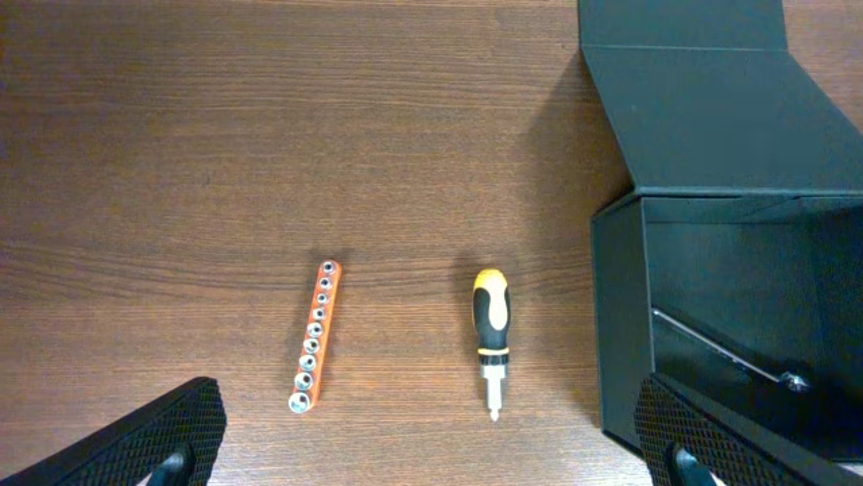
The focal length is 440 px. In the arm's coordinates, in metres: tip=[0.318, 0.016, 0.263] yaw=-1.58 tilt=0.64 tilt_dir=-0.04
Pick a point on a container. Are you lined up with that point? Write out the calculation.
Container: at (619, 324)
Where the gripper would land if lowered straight down: (424, 343)
Gap right in the picture ≈ 0.148 m
Gap up in the picture ≈ 0.015 m
Picture right, in the arm's axes = (cos(yaw), sin(yaw)) = (cos(-1.58), sin(-1.58)) = (-0.009, -1.000)
Picture up, in the arm's axes = (-sin(yaw), cos(yaw)) = (1.000, -0.009)
Move = gap right · picture right + gap up · picture up = 0.148 · (-0.009, -1.000) + 0.015 · (1.000, -0.009) = (0.014, -0.148) m
New position = tip + move = (0.318, 0.016) + (0.014, -0.148) = (0.332, -0.132) m
Distance to move = √(0.014² + (-0.148)²) = 0.149 m
Lined up (within 0.02 m)? 0.149 ≥ 0.02, so no
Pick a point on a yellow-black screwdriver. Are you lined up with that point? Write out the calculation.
Yellow-black screwdriver: at (492, 331)
Where the gripper would land if lowered straight down: (424, 343)
Gap right in the picture ≈ 0.053 m
Gap up in the picture ≈ 0.010 m
Picture right, in the arm's axes = (cos(yaw), sin(yaw)) = (cos(-1.58), sin(-1.58)) = (-0.009, -1.000)
Picture up, in the arm's axes = (-sin(yaw), cos(yaw)) = (1.000, -0.009)
Move = gap right · picture right + gap up · picture up = 0.053 · (-0.009, -1.000) + 0.010 · (1.000, -0.009) = (0.010, -0.053) m
New position = tip + move = (0.318, 0.016) + (0.010, -0.053) = (0.328, -0.037) m
Distance to move = √(0.010² + (-0.053)²) = 0.054 m
Lined up (within 0.02 m)? 0.054 ≥ 0.02, so no
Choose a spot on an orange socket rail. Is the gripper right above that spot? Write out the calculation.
Orange socket rail: at (317, 335)
Where the gripper would land if lowered straight down: (424, 343)
Gap right in the picture ≈ -0.085 m
Gap up in the picture ≈ 0.006 m
Picture right, in the arm's axes = (cos(yaw), sin(yaw)) = (cos(-1.58), sin(-1.58)) = (-0.009, -1.000)
Picture up, in the arm's axes = (-sin(yaw), cos(yaw)) = (1.000, -0.009)
Move = gap right · picture right + gap up · picture up = -0.085 · (-0.009, -1.000) + 0.006 · (1.000, -0.009) = (0.007, 0.085) m
New position = tip + move = (0.318, 0.016) + (0.007, 0.085) = (0.325, 0.101) m
Distance to move = √(0.007² + 0.085²) = 0.085 m
Lined up (within 0.02 m)? 0.085 ≥ 0.02, so no
